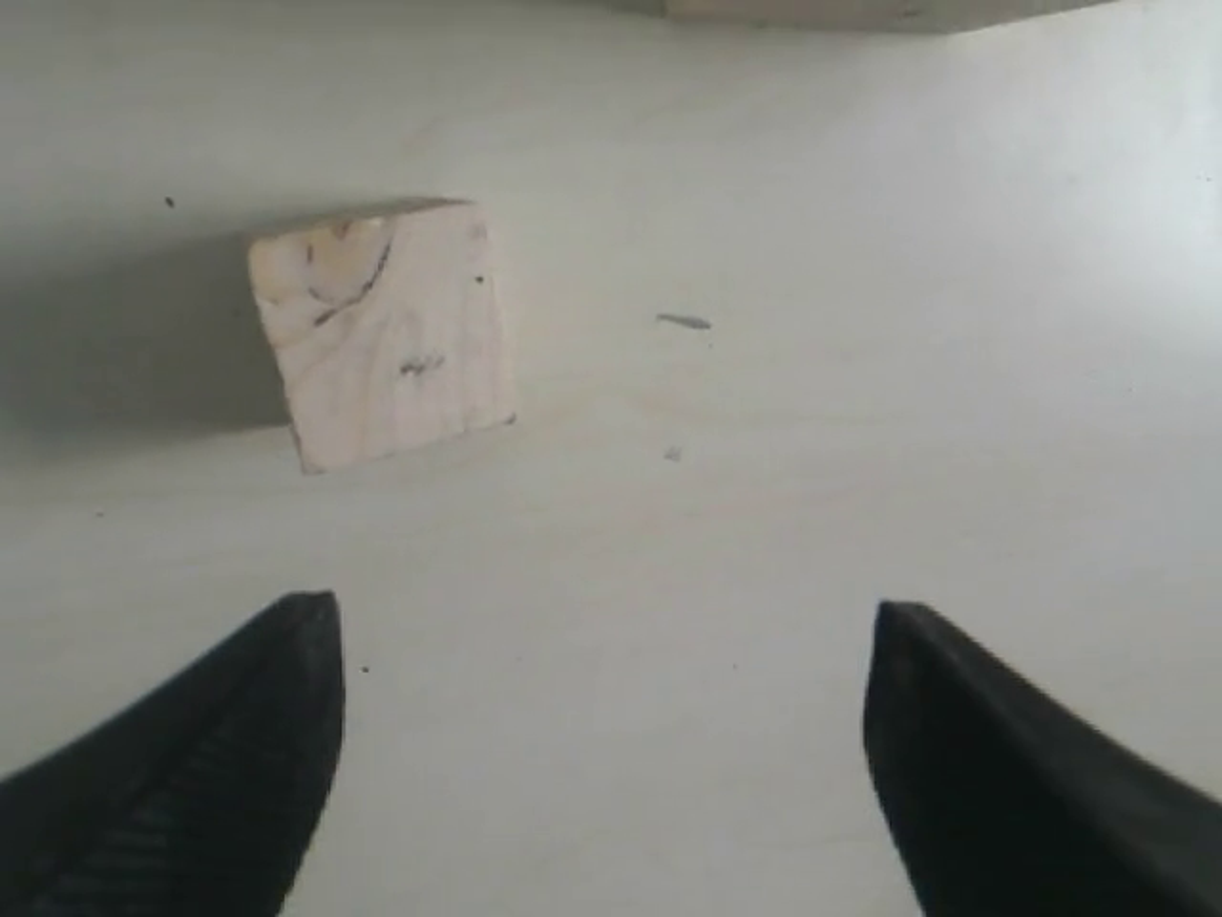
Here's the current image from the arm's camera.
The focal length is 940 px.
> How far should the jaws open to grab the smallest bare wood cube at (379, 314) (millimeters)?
Close to 37 millimeters.
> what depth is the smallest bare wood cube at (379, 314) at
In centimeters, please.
The smallest bare wood cube at (379, 314) sits about 15.8 centimeters away.
